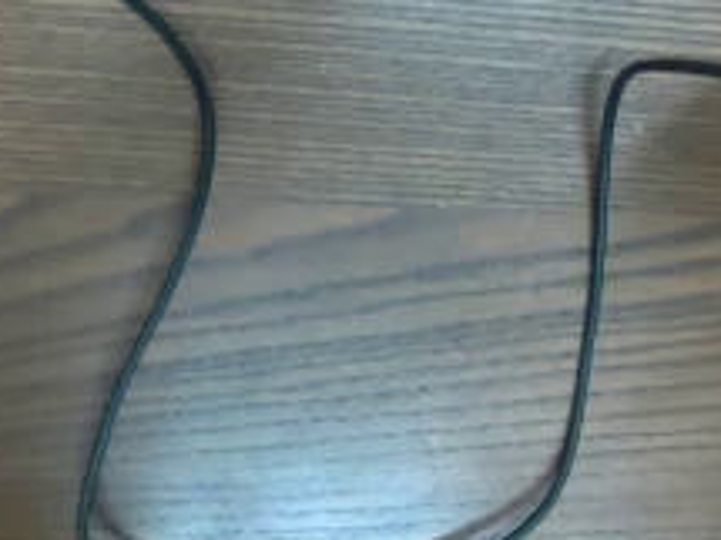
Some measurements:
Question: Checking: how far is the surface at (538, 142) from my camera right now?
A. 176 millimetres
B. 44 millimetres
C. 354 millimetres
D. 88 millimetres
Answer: C. 354 millimetres

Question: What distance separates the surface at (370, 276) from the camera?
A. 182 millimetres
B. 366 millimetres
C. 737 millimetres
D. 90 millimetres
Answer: B. 366 millimetres

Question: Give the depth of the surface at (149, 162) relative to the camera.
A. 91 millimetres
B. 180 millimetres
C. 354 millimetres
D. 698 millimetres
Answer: C. 354 millimetres

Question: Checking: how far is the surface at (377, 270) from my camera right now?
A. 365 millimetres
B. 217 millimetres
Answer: A. 365 millimetres

